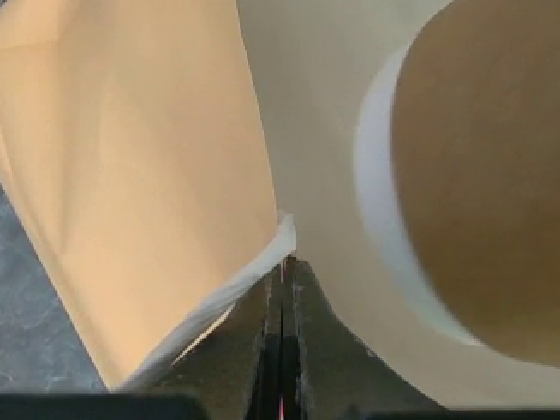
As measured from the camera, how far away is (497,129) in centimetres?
8.3

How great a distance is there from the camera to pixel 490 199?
0.085 m

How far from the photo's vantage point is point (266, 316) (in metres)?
0.109

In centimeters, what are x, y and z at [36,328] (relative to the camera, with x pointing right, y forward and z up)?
(-16.5, 46.1, -8.0)

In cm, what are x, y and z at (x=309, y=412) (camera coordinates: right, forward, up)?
(0.3, 7.3, -2.2)

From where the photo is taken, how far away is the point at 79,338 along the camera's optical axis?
46.0cm

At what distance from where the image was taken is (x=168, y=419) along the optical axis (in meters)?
0.035

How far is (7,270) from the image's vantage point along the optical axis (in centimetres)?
44.9

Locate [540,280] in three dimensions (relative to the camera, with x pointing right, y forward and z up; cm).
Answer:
(3.2, 8.3, -0.9)

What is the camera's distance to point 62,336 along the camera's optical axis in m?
0.461

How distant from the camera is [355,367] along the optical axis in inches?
3.50

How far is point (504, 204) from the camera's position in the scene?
83 mm
